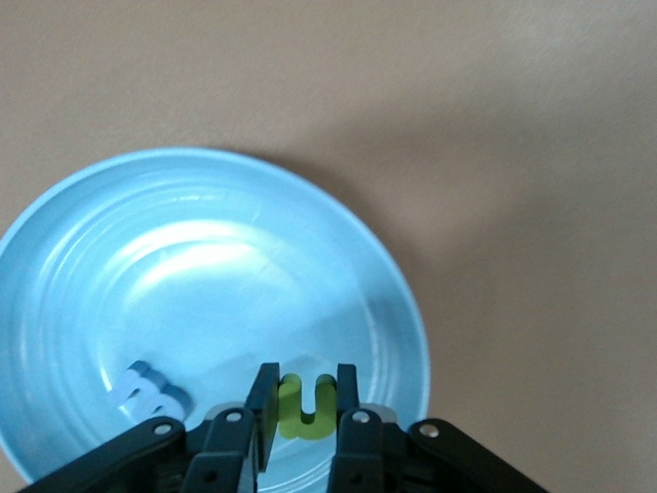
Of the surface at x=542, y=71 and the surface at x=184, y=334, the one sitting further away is the surface at x=184, y=334.
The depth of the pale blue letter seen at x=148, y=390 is 19 cm.
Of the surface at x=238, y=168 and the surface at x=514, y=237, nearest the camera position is the surface at x=238, y=168.
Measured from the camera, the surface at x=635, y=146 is 17 cm away.
